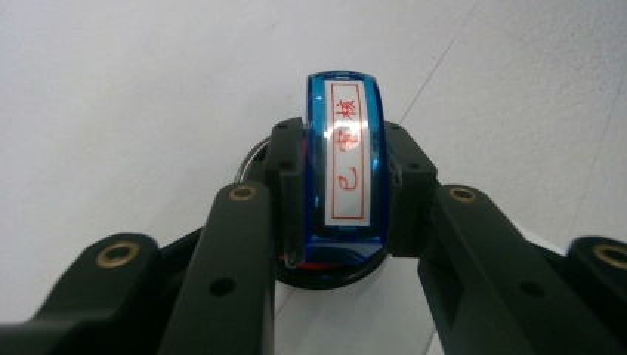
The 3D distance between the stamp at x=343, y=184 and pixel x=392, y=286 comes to 63 millimeters.
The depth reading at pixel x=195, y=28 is 175 millimeters.
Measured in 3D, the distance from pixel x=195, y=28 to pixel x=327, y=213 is 142 millimeters.
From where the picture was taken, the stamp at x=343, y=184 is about 91 millimeters away.
